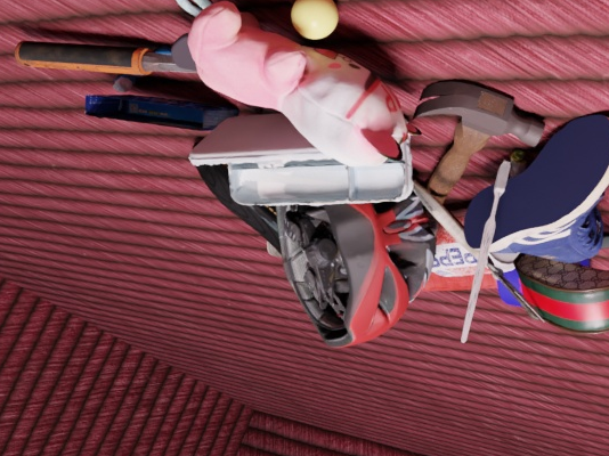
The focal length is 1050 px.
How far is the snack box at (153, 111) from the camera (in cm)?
118.4
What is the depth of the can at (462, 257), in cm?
121.8
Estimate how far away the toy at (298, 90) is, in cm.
92.4
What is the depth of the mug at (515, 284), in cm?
125.1
